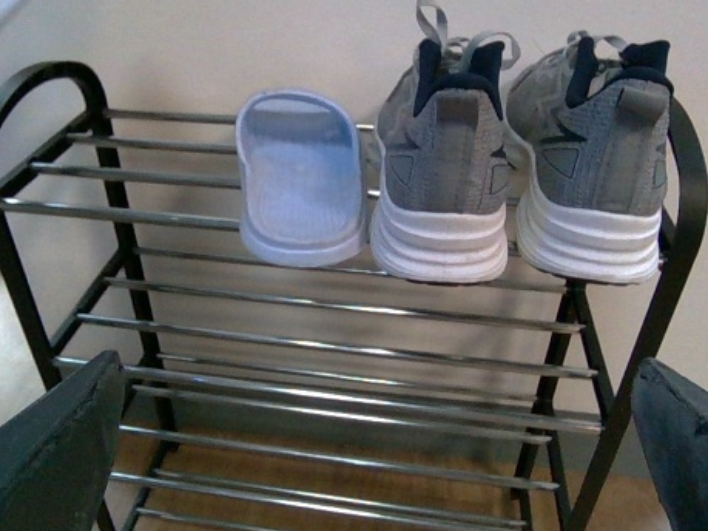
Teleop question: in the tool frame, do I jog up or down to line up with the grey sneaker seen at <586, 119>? Down
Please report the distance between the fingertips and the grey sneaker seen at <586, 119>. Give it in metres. Approximately 0.266 metres
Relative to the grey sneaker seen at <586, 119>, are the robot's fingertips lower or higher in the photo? Lower
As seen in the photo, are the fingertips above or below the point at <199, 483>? Above
